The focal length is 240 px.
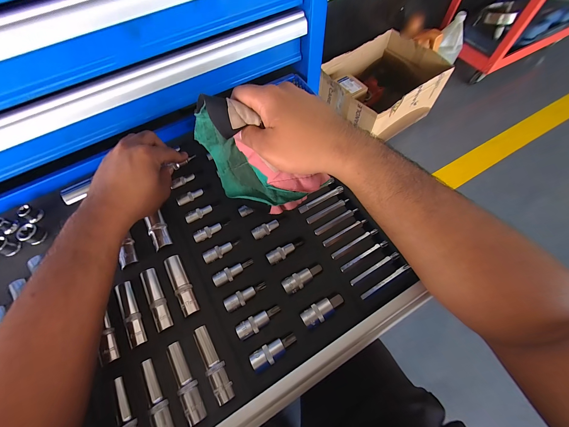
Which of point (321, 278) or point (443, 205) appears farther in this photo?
point (321, 278)

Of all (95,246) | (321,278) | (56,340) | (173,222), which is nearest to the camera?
(56,340)

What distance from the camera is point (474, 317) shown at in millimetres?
222

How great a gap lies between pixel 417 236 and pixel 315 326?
0.147 m

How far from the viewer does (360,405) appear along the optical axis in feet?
1.630

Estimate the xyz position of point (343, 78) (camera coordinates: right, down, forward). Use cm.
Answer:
(25.2, -57.2, 103.3)

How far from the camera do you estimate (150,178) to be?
0.961ft

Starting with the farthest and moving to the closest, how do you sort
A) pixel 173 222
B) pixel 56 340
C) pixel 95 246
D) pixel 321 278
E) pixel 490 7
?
pixel 490 7, pixel 173 222, pixel 321 278, pixel 95 246, pixel 56 340

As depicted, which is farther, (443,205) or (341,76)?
(341,76)

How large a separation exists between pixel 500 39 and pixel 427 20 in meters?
0.353

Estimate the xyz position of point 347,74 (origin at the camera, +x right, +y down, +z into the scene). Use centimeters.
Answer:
(27.6, -60.6, 106.3)

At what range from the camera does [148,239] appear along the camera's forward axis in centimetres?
32.4

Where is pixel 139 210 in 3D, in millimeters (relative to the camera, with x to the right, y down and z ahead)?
(-169, -3, 283)

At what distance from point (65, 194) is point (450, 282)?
1.619 feet

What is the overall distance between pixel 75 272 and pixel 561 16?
2.007 m

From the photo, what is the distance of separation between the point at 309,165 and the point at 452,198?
0.411ft

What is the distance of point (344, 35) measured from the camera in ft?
3.321

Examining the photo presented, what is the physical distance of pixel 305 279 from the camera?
0.293m

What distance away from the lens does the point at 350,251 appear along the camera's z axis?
0.309 metres

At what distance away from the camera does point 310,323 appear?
27.2 cm

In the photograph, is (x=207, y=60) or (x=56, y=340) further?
(x=207, y=60)

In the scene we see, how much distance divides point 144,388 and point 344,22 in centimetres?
126.5

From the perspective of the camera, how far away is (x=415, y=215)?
8.10 inches
